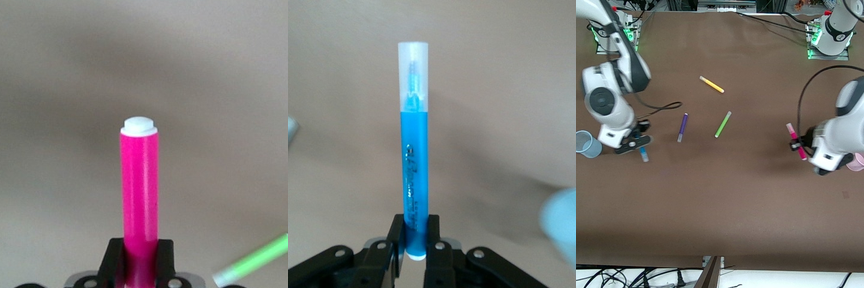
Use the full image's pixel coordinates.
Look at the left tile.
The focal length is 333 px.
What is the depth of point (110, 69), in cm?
33.5
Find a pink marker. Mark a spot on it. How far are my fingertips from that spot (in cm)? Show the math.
Where the fingertips would meet: at (140, 258), depth ≈ 16.4 cm
Pink marker: at (140, 198), depth ≈ 13.5 cm
Ahead = object depth − fingertip depth = 13.5 − 16.4 = -2.9 cm
Right of the fingertips ≈ 0.2 cm
Down from the fingertips ≈ -3.6 cm
Total distance = √(ahead² + right² + down²) = √((-2.9)² + 0.2² + (-3.6)²) = 4.6 cm
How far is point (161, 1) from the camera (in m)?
0.307
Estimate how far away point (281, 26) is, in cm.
32.3
